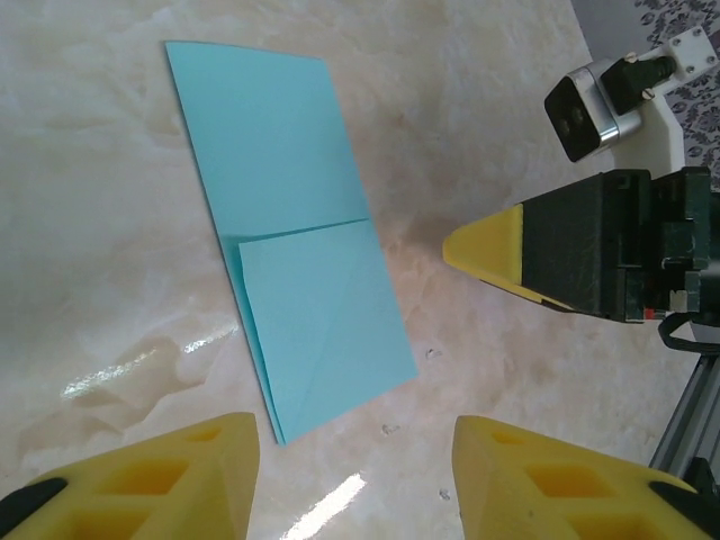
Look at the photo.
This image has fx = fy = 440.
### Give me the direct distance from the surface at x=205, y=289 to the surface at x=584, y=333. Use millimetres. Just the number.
331

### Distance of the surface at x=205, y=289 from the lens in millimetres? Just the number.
192

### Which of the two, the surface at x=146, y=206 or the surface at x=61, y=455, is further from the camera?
surface at x=146, y=206

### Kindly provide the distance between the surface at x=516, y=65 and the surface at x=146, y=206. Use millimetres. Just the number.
365

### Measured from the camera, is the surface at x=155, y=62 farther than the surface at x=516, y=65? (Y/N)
N

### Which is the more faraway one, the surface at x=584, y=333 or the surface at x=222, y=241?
surface at x=584, y=333

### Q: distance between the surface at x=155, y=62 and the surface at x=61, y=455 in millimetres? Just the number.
165

